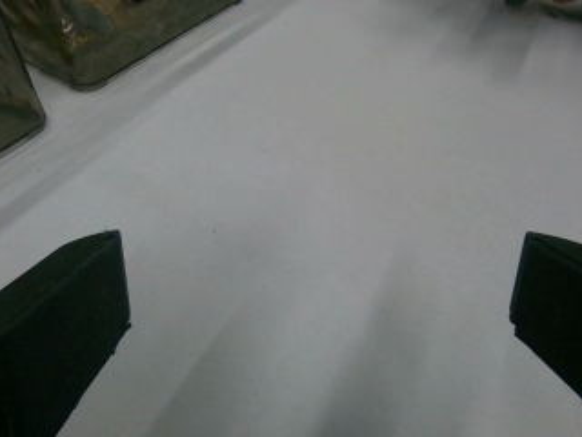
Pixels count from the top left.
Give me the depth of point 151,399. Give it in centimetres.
It's about 11.3 centimetres away.

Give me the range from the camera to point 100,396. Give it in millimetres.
I'd estimate 111 millimetres.

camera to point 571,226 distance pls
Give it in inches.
It's roughly 7.0 inches from the lens.

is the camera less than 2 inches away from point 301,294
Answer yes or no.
No.

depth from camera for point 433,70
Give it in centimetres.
I'd estimate 25.1 centimetres.

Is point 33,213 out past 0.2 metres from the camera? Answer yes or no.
No.

